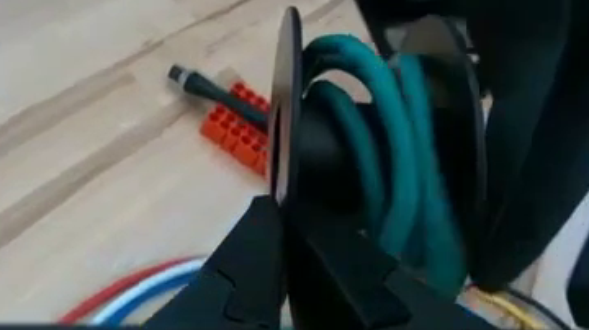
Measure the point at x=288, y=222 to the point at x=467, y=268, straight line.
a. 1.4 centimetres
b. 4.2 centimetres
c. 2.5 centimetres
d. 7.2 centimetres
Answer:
b.
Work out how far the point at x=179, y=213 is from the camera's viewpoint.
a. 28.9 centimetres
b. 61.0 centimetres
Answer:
a.
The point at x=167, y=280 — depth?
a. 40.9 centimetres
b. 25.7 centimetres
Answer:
b.
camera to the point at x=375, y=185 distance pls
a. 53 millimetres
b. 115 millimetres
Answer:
b.
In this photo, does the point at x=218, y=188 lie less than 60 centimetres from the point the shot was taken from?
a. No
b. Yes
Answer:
b.
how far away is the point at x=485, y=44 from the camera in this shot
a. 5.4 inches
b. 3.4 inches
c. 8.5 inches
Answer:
a.
